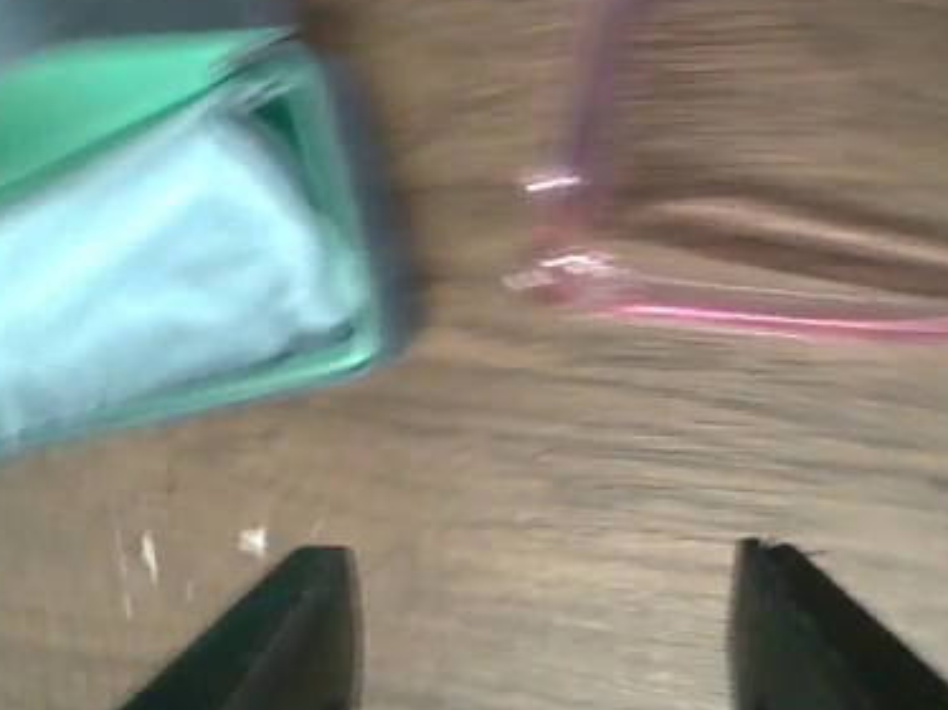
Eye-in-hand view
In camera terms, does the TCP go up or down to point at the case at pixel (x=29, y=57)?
Direction: up.
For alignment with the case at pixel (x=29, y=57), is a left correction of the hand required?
yes
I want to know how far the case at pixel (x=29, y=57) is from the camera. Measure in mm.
Close to 135 mm.
